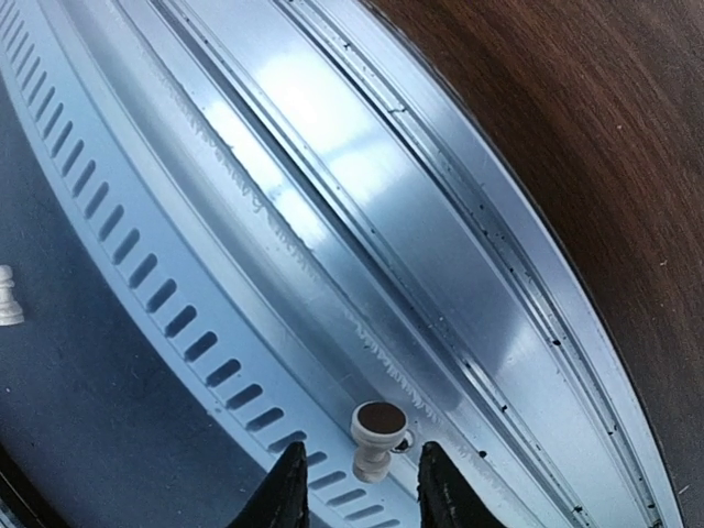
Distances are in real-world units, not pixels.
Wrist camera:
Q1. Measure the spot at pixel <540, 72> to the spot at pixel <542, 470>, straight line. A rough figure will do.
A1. 5 in

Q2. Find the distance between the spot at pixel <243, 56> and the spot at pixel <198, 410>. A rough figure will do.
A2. 5 in

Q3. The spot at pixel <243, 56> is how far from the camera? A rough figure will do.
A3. 4 in

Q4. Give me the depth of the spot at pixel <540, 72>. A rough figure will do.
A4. 4 in

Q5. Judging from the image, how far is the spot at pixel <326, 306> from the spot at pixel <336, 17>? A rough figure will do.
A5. 3 in

